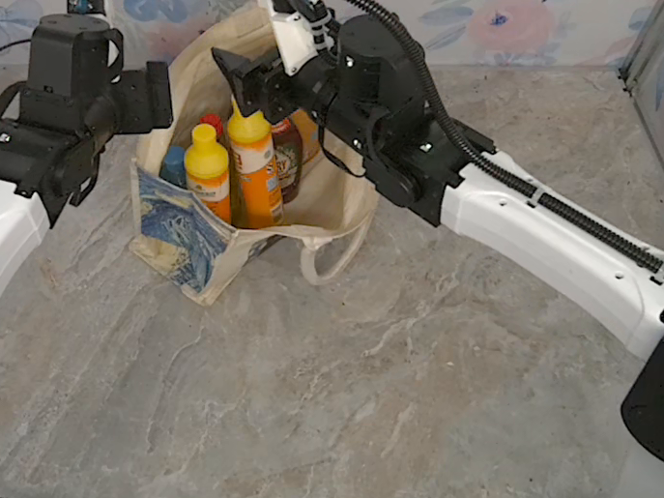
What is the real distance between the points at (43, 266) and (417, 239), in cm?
52.7
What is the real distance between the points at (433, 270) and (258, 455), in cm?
34.6
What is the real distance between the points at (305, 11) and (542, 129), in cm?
69.4
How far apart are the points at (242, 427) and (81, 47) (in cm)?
52.3
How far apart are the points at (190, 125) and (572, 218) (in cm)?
44.8
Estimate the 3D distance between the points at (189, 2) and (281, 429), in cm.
66.7
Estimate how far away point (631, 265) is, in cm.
49.7
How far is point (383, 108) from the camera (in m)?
0.601
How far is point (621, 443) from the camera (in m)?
0.855
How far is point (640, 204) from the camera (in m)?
1.070
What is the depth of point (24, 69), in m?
1.249
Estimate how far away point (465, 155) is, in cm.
56.4
